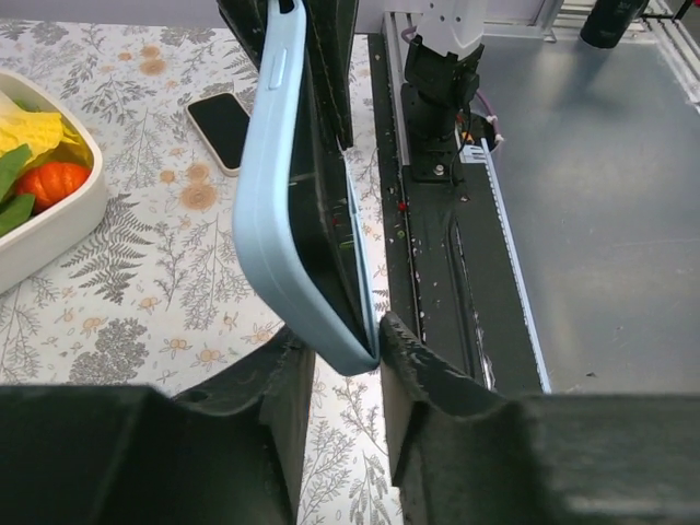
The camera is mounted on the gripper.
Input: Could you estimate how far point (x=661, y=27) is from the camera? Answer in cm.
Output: 81.2 cm.
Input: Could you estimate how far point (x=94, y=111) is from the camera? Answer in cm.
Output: 60.7 cm.
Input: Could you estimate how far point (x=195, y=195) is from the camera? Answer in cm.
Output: 54.3 cm.
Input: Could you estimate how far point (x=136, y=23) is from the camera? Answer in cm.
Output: 72.1 cm.
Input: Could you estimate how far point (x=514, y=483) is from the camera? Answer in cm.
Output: 4.4 cm.
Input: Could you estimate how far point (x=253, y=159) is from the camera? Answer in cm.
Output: 8.9 cm.
